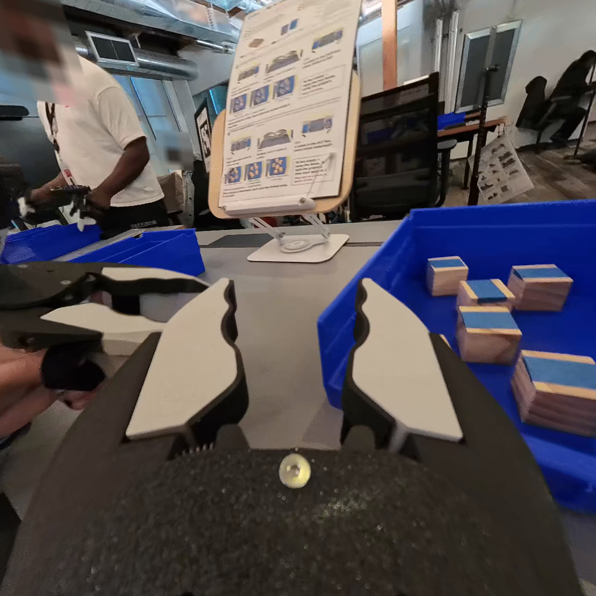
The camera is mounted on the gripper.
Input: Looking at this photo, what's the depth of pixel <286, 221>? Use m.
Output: 3.847 m.
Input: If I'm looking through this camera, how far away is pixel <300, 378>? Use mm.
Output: 270 mm.
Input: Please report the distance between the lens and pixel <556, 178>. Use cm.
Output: 303.9 cm.
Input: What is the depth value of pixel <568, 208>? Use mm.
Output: 276 mm.
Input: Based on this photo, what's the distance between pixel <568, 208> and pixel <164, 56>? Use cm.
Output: 669.2 cm.
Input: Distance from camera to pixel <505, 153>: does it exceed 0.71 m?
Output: Yes.
